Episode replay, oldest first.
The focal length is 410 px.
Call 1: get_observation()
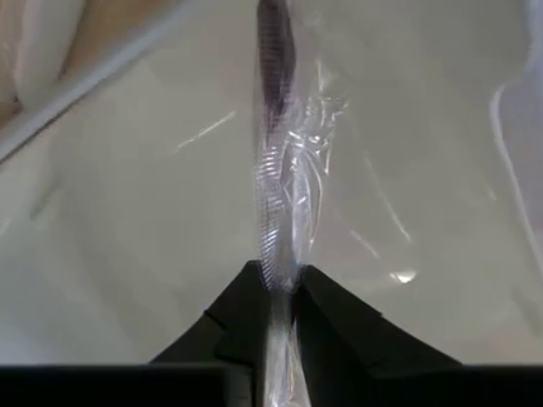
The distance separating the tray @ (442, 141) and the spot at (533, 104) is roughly 2.7 centimeters.
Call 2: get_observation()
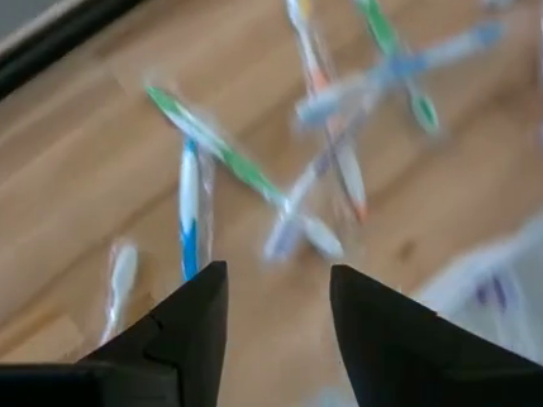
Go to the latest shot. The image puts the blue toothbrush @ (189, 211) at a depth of 28.4 centimeters.
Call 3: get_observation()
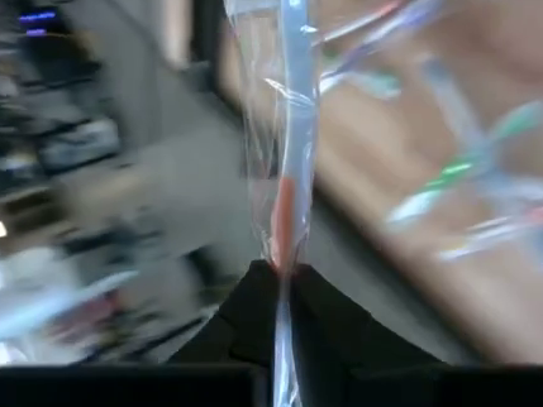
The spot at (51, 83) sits 405.7 centimeters from the camera.
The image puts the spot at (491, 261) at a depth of 37.2 centimeters.
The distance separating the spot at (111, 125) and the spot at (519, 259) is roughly 446.7 centimeters.
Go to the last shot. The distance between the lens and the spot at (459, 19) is 31.9 centimeters.
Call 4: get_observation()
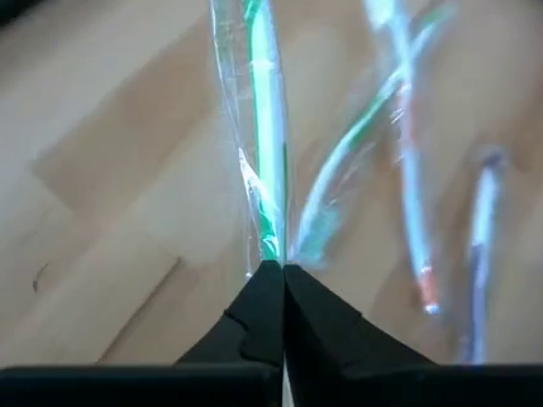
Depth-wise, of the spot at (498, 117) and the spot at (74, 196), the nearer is the spot at (74, 196).
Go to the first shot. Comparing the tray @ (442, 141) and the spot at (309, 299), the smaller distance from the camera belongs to the spot at (309, 299).
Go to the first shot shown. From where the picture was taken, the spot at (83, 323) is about 18.0 centimeters away.
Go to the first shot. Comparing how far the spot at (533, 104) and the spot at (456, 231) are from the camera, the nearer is the spot at (533, 104).
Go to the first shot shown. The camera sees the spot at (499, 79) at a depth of 12.2 centimeters.
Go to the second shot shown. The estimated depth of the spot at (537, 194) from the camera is 31.7 centimeters.
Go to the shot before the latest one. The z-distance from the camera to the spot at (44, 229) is 401.8 centimeters.
